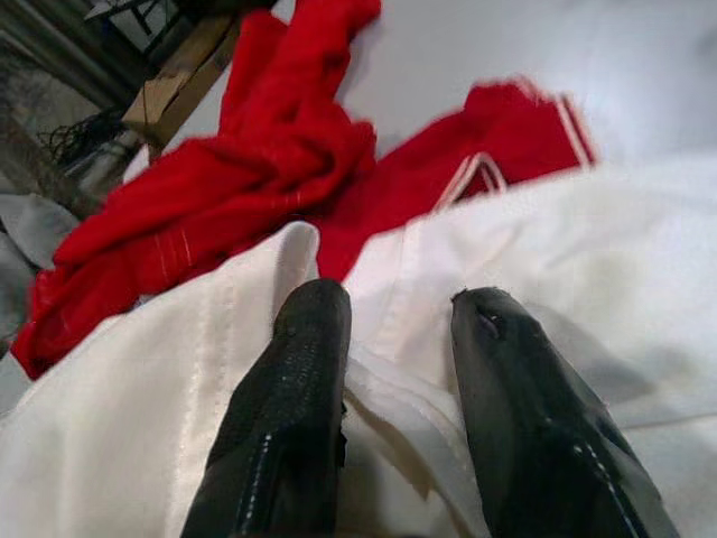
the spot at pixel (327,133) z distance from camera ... 0.27 metres
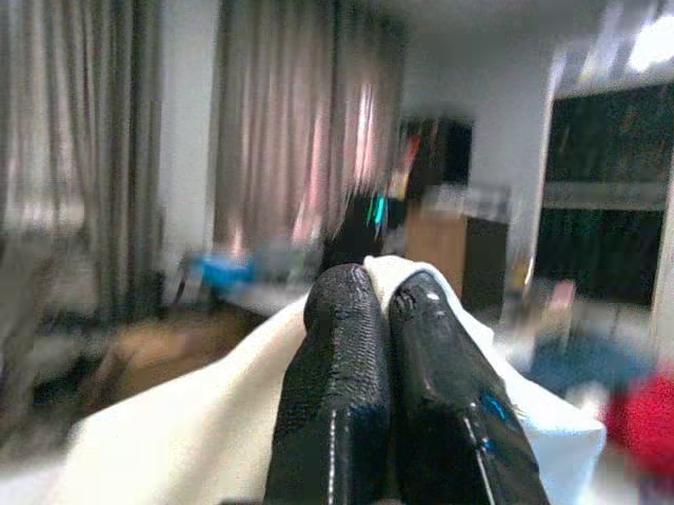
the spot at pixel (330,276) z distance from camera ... 0.09 metres
